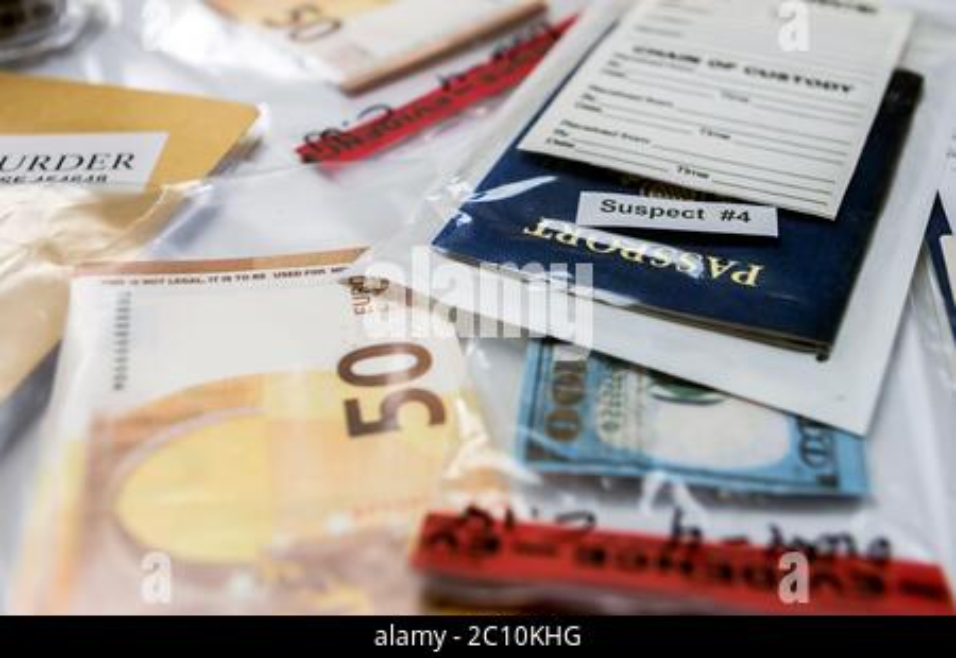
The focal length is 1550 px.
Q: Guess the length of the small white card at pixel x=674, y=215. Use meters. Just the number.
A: 0.04
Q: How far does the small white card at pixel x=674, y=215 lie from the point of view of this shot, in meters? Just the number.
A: 0.34
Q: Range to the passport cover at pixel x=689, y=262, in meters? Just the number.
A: 0.33
